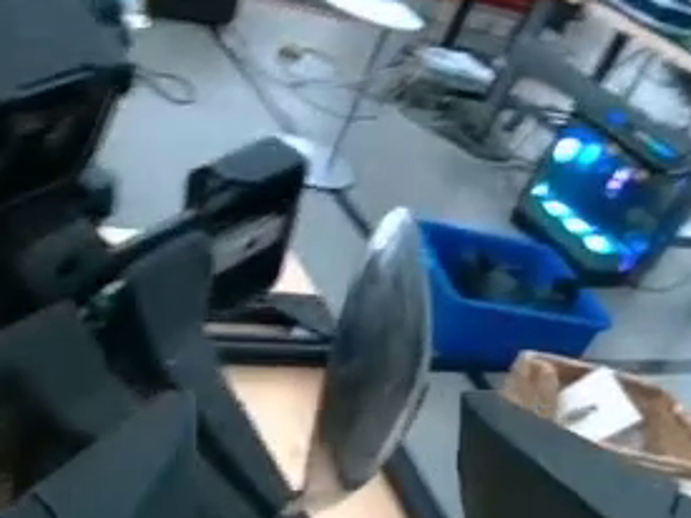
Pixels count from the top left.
estimated depth of the point at (634, 111) = 3.44 metres
viewer distance to the point at (518, 217) = 3.57 metres
more distant: the point at (327, 235) or the point at (667, 262) = The point at (667, 262)
the point at (227, 54) to the point at (518, 217) straight line = 1.62 metres
measured depth of the point at (227, 54) = 4.05 metres
